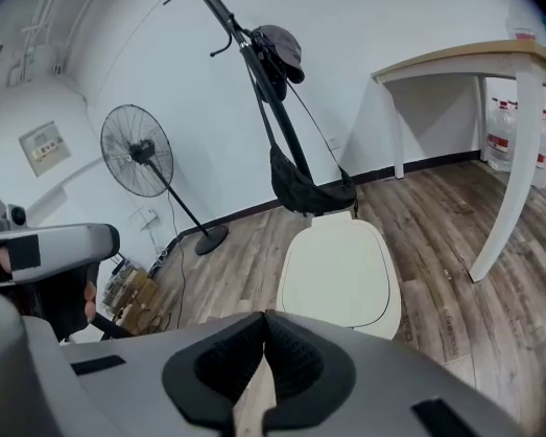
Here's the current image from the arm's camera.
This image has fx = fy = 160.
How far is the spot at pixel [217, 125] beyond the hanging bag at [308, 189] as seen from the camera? about 65cm
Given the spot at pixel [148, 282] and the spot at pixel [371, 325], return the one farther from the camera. the spot at pixel [148, 282]
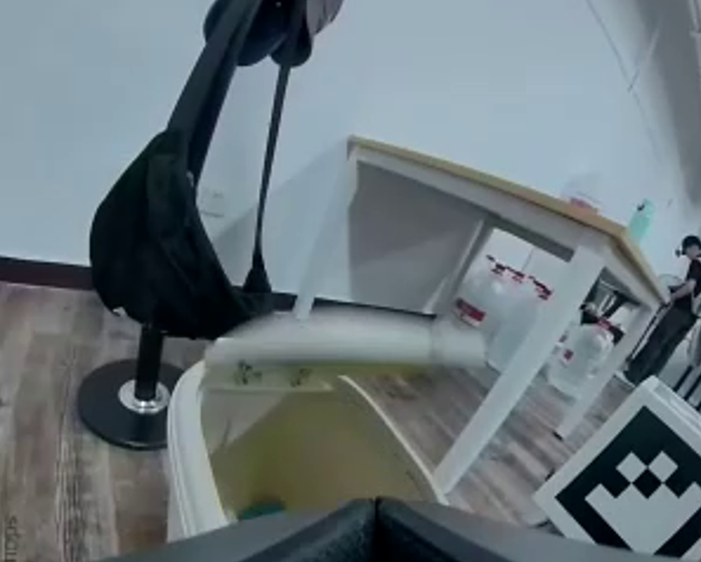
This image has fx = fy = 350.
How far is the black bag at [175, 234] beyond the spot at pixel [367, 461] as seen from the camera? about 10cm
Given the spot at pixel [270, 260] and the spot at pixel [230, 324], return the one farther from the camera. the spot at pixel [270, 260]
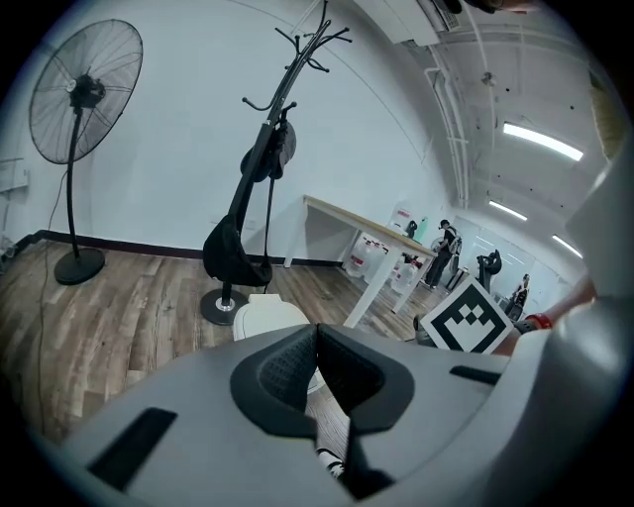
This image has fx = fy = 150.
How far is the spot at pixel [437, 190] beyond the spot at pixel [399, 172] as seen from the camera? about 112cm
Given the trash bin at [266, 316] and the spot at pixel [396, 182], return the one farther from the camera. the spot at pixel [396, 182]
